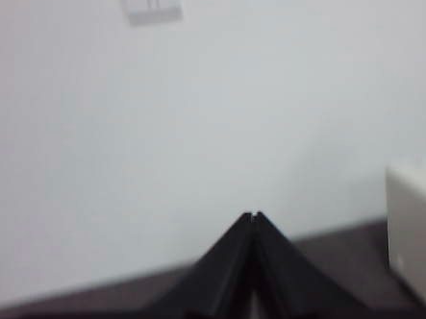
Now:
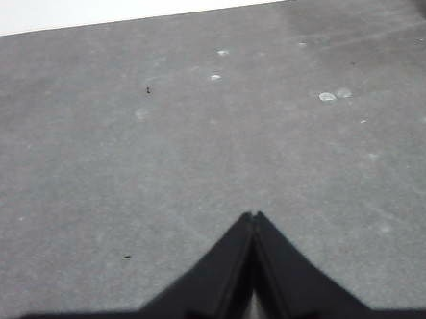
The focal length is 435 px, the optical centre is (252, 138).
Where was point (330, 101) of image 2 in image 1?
out of view
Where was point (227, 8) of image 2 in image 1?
hidden
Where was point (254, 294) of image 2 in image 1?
on the gripper
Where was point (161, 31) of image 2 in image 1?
hidden
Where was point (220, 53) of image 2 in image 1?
out of view
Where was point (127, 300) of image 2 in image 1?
out of view
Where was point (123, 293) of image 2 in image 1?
out of view
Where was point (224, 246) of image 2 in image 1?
on the gripper
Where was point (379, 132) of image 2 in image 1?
out of view
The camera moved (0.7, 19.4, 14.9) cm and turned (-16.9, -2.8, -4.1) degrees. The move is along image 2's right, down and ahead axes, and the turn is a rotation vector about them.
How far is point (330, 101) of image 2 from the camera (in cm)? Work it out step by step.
Same point in image 1: out of view, so can't triangulate
Estimated depth ≈ 42.8 cm
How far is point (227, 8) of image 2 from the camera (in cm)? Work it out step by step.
Same point in image 1: hidden, so can't triangulate
Estimated depth ≈ 71.3 cm
